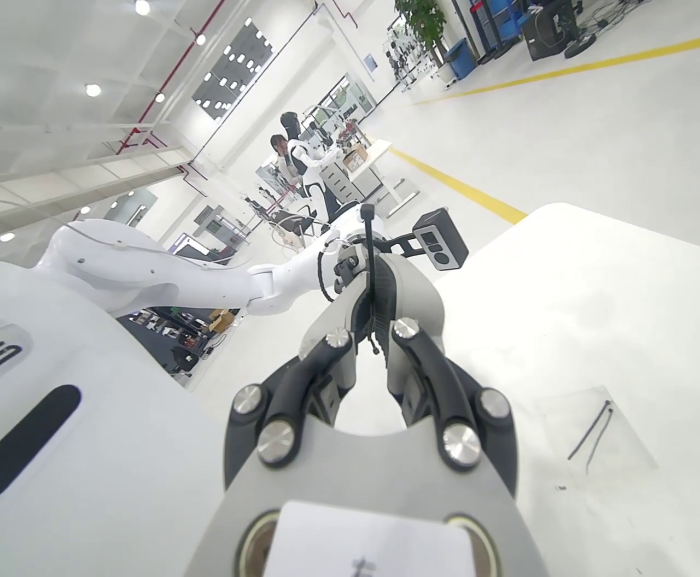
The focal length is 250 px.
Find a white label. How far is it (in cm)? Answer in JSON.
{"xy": [317, 540], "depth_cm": 4.4}
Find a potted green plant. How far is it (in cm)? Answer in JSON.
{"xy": [424, 17], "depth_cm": 402.8}
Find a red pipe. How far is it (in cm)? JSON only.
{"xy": [142, 115], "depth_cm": 522.9}
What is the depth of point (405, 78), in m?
5.50
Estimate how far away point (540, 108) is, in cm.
226.9
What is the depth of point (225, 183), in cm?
600.8
